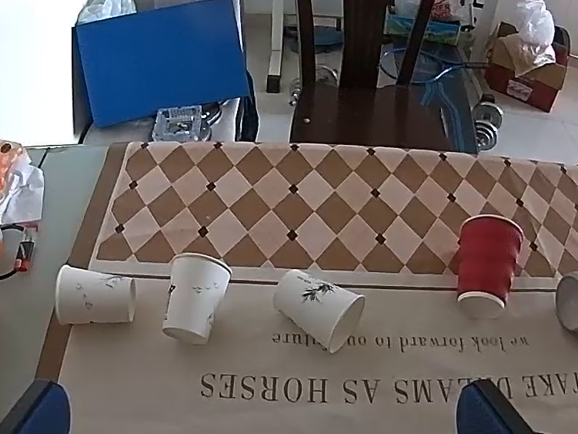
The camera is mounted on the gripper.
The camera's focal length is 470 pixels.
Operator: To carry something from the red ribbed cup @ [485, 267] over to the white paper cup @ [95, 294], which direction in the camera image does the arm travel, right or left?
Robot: left
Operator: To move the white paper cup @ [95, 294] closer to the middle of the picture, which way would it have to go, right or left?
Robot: right
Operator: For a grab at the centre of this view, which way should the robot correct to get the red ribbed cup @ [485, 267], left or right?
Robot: right
